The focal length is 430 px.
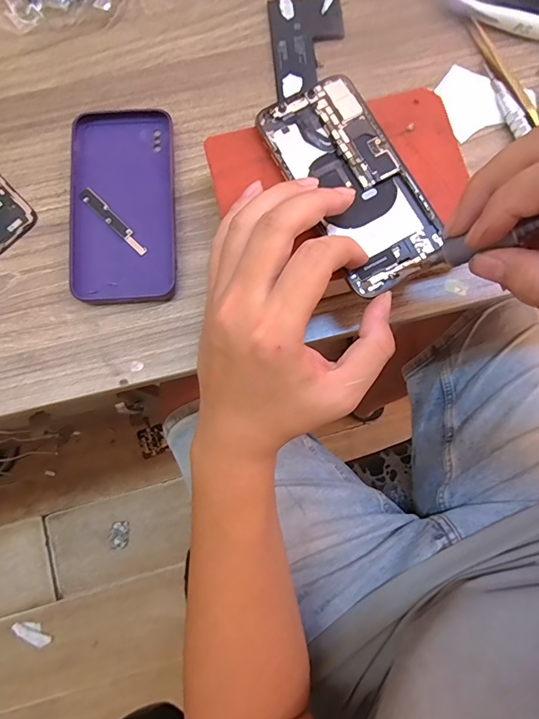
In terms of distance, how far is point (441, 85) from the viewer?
12.99 inches

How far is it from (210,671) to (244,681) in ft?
0.08

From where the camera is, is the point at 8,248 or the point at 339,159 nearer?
the point at 339,159

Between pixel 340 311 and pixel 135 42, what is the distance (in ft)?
0.88

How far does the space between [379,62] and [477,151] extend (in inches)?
4.15

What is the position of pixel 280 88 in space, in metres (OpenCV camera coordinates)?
(0.008, -0.208, 0.327)

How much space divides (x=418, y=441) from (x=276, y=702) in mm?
330

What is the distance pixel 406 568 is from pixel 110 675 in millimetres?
862

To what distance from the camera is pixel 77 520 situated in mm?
978

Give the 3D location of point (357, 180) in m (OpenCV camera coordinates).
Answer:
(0.056, -0.114, 0.271)

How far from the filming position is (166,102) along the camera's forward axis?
0.33m

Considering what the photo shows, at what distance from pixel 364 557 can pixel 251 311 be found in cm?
30.7

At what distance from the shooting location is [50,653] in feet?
3.06

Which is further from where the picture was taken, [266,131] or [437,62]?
[437,62]

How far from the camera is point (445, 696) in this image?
0.847 feet

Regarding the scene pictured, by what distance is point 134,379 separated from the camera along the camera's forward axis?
0.963ft

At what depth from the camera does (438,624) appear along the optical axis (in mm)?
308

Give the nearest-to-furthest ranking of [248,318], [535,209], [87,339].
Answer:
[535,209], [248,318], [87,339]

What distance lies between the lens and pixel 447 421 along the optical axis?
0.49 meters

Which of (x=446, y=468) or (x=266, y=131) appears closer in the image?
(x=266, y=131)

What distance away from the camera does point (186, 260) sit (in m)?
0.31

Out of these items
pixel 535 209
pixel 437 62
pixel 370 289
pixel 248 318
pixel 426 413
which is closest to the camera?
pixel 535 209

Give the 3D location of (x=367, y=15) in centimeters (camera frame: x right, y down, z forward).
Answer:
(7.8, -27.4, 34.0)
